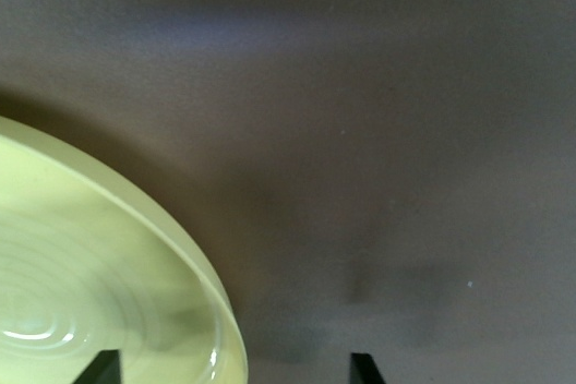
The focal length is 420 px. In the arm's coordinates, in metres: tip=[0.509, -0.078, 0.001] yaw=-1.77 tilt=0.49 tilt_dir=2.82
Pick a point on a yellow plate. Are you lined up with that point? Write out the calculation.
Yellow plate: at (49, 264)
Spot straight below the gripper: (238, 364)
Offset right in the image ~ -0.064 m
Offset up in the image ~ 0.044 m
Image right, in the arm's axes = (cos(yaw), sin(yaw)) = (cos(-1.77), sin(-1.77)) = (-0.198, -0.980)
Image up, in the arm's axes = (-sin(yaw), cos(yaw)) = (0.980, -0.198)
Move = offset right * image right + offset up * image up = -0.064 * (-0.198, -0.980) + 0.044 * (0.980, -0.198) = (0.056, 0.054) m
Goal = tip + move = (0.509, -0.078) + (0.056, 0.054) = (0.565, -0.024) m
Length of the move = sqrt(0.056**2 + 0.054**2) = 0.078 m
Lined up (within 0.02 m)? 0.078 >= 0.02, so no
